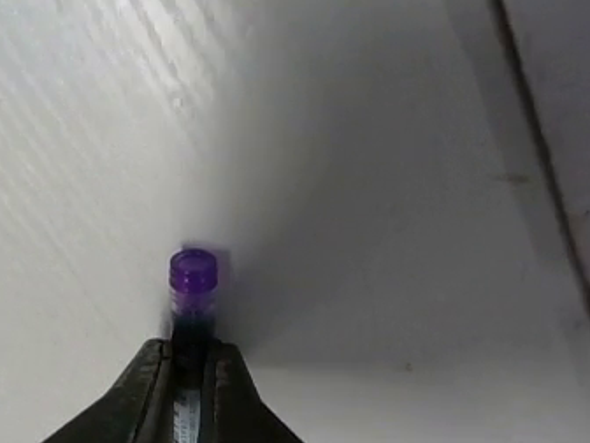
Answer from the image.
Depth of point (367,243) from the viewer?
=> Around 0.134 metres.
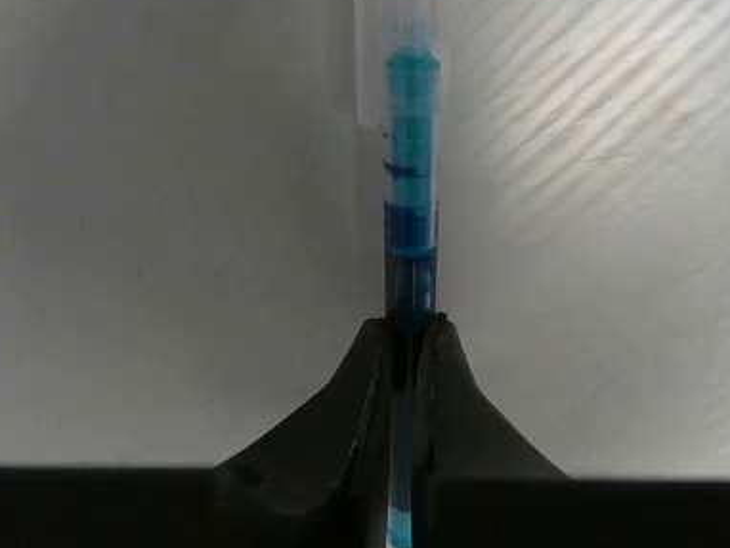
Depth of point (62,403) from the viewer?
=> Around 0.170 metres.
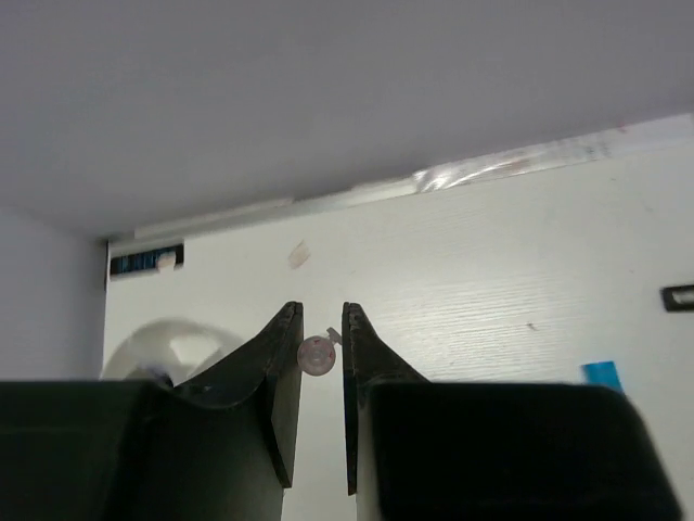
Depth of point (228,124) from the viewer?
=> Around 0.399 metres.
